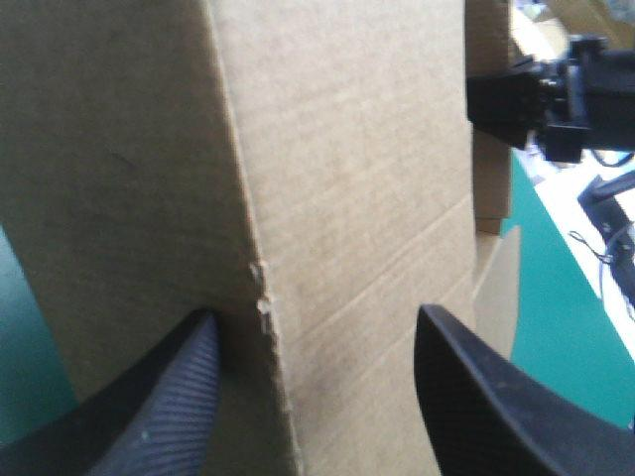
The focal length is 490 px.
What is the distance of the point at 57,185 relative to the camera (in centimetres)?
13.5

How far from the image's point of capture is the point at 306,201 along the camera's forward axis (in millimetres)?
119

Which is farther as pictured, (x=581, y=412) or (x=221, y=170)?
(x=221, y=170)

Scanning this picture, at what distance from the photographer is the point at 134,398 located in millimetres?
78

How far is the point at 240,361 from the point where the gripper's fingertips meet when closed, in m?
0.020

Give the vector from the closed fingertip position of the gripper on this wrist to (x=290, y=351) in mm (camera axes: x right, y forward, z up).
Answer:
(-7, -2, -2)

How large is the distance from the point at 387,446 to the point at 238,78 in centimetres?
12.9

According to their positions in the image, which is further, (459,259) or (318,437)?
(459,259)

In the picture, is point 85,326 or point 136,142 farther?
point 85,326

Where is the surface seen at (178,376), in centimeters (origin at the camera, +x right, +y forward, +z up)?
(-2.4, 8.8, -2.9)

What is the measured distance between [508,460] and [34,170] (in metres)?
0.134

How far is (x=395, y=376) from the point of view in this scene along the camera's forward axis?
16.4 cm

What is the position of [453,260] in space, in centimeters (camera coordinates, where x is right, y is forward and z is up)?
(5.7, 20.2, -1.9)

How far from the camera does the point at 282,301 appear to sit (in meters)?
0.114

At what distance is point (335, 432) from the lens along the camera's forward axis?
0.137m

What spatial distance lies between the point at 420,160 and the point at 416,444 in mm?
104

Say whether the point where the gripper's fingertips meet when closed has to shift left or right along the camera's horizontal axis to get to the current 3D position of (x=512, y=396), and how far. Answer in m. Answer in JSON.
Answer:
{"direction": "right", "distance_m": 0.030}

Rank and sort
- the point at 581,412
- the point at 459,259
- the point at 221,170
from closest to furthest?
the point at 581,412 < the point at 221,170 < the point at 459,259

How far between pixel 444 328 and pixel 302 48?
7.0 centimetres

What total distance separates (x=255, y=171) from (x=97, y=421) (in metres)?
0.054

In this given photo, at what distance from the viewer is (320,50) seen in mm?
120

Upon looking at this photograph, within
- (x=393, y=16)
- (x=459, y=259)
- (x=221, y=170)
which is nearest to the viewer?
(x=221, y=170)

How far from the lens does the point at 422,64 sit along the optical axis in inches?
6.51

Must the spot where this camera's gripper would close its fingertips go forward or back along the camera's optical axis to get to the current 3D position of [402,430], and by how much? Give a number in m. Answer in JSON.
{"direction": "forward", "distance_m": 0.051}

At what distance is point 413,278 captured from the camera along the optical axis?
0.561 feet

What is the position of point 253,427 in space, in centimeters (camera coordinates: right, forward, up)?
(-1.5, 12.6, -5.5)

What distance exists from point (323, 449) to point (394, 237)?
0.065 m
